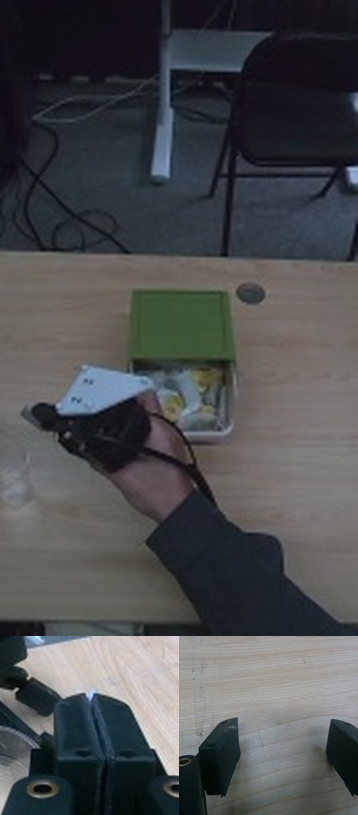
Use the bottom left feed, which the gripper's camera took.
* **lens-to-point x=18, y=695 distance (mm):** 332
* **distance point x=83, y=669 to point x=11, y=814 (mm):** 360
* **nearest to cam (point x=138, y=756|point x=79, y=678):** point x=138, y=756
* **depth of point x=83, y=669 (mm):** 417
